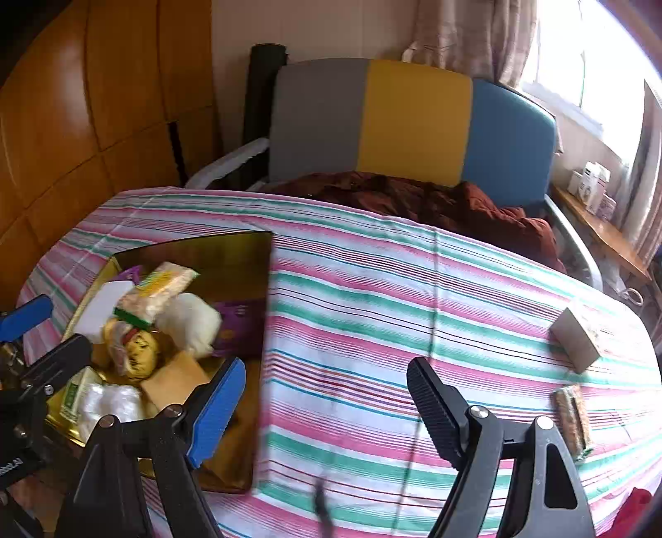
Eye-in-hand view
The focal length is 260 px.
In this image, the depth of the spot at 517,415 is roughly 19.1 cm.
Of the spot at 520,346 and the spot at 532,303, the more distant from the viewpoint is the spot at 532,303.
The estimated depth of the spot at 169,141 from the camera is 88.8 cm.
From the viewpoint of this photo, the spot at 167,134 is 85.8 cm away.
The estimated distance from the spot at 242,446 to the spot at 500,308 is 35.1 cm.
